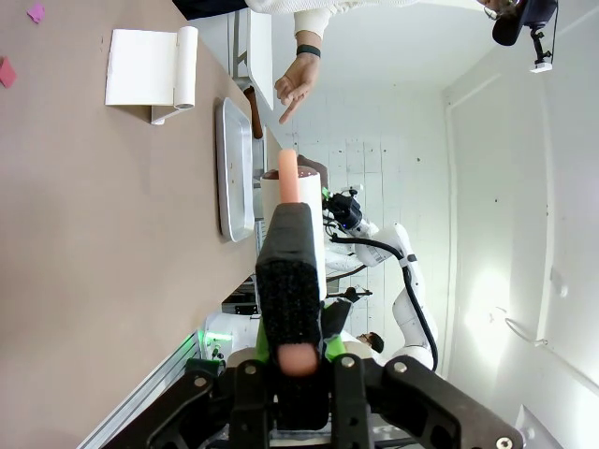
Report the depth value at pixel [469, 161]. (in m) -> 3.458 m
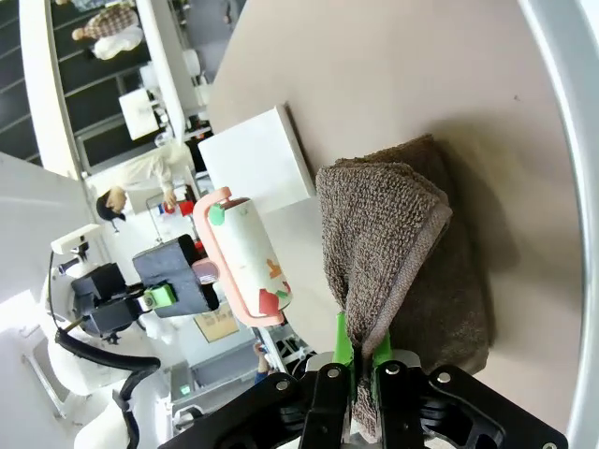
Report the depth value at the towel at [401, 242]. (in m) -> 0.112 m
